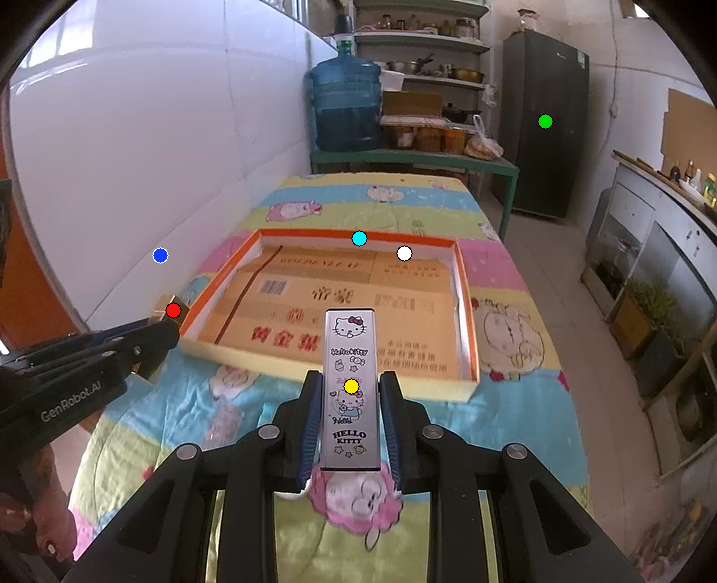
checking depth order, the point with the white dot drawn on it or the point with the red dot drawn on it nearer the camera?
the point with the red dot drawn on it
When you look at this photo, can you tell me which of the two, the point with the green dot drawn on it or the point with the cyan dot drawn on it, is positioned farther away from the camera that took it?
the point with the green dot drawn on it
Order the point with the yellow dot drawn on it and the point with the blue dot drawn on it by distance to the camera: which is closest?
the point with the yellow dot drawn on it
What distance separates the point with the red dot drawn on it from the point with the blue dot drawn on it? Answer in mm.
about 240 mm
